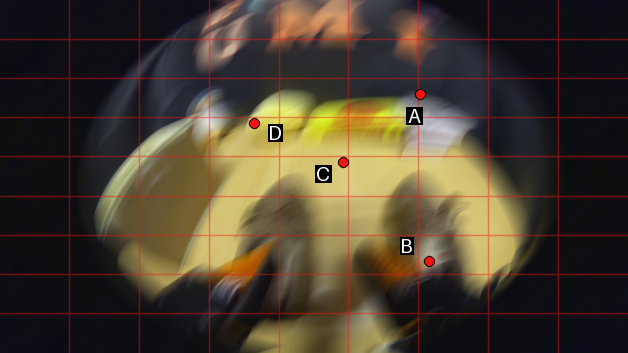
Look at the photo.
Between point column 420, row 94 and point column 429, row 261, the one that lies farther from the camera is point column 420, row 94.
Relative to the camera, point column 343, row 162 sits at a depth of 35.7 centimeters.
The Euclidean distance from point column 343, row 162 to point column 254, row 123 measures 27.7 centimeters.
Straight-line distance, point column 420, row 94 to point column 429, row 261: 73.3 centimeters.
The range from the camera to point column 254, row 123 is 39.9 centimeters.
